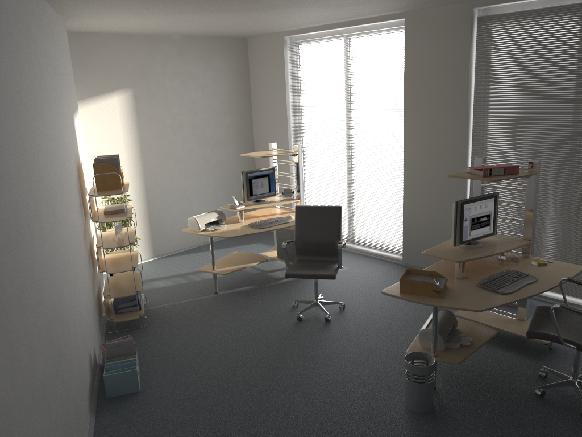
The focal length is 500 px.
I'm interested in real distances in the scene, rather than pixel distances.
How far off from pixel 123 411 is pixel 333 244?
2484mm

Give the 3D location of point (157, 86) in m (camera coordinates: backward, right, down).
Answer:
(-6.73, -1.79, -1.76)

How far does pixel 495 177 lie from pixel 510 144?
1.39 meters

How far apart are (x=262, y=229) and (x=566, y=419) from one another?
3.33m

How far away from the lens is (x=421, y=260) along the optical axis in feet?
20.3

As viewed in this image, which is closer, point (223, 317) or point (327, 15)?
point (223, 317)

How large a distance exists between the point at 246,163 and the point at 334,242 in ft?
10.7

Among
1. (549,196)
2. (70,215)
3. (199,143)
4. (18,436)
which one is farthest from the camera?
(199,143)

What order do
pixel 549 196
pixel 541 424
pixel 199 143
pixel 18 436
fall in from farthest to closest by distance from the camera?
1. pixel 199 143
2. pixel 549 196
3. pixel 541 424
4. pixel 18 436

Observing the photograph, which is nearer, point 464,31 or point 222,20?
point 464,31

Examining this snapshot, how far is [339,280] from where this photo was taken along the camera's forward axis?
236 inches

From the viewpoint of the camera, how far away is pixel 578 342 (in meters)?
3.35

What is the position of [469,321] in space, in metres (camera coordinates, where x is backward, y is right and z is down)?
(-4.22, 1.49, 0.86)

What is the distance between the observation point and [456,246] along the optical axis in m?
4.09

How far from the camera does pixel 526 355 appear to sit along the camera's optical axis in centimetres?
418

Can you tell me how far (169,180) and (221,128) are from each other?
45.2 inches

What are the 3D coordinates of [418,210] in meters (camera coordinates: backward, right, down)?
(-6.06, 1.53, -0.10)

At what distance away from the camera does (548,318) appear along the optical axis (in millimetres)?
3637

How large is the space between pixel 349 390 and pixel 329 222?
1836 millimetres

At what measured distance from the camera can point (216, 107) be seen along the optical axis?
293 inches

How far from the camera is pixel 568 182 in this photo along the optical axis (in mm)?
4842

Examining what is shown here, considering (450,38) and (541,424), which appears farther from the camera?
(450,38)

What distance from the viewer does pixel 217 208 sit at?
304 inches
